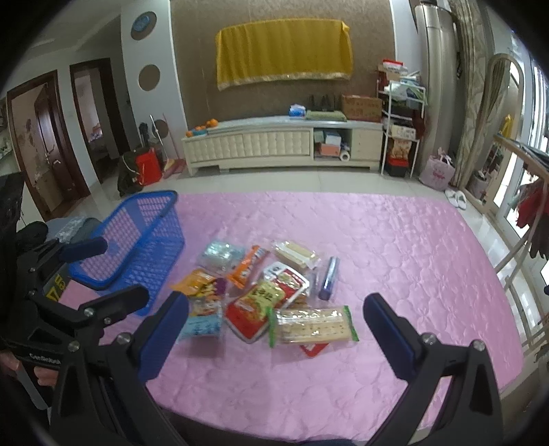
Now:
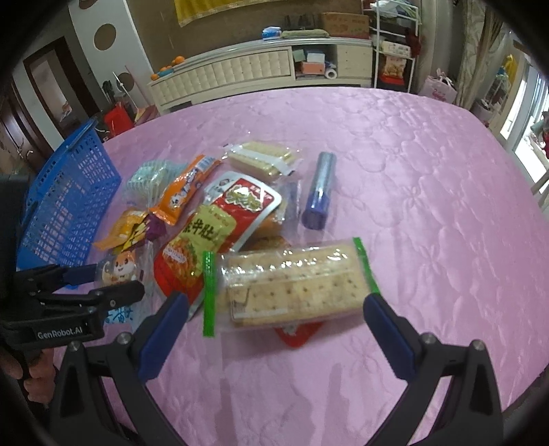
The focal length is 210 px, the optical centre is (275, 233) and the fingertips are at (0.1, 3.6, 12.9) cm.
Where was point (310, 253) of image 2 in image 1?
[321, 311]
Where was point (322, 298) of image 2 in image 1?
[327, 332]
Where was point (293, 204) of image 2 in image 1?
[314, 286]
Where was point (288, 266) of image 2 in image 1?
[310, 317]
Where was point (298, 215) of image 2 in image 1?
[316, 292]
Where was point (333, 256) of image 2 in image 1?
[333, 313]
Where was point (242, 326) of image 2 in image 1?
[288, 342]
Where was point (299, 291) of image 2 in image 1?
[315, 328]
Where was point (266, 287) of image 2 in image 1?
[300, 325]
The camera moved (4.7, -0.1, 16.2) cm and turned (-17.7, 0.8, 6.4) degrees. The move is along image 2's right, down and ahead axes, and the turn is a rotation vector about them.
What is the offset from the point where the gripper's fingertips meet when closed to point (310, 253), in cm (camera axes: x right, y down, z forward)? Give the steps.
Match in image 1: (321, 311)
Lens distortion: too large to triangulate
Depth ~ 15.6 cm
Right of the camera = (x - centre x) * depth / focal length = (310 - 275) * 15.6 / 210 = 2.6 cm
Down from the camera = (y - centre y) * depth / focal length = (253 - 233) * 15.6 / 210 = 1.5 cm
Offset = (right, down, depth) - fingertips = (2.6, 1.5, 15.6) - (0.1, 3.6, 12.9) = (2.5, -2.1, 2.7) cm
Between the fingers? no
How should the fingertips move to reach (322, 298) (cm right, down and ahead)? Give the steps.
Match in image 1: (327, 332)
Lens distortion: too large to triangulate
Depth ~ 13.4 cm
Right of the camera ~ 3.2 cm
Down from the camera ~ 4.4 cm
Offset = (right, down, depth) - fingertips = (3.2, 4.4, 13.4) - (0.1, 3.6, 12.9) = (3.1, 0.8, 0.5) cm
Between the fingers? maybe
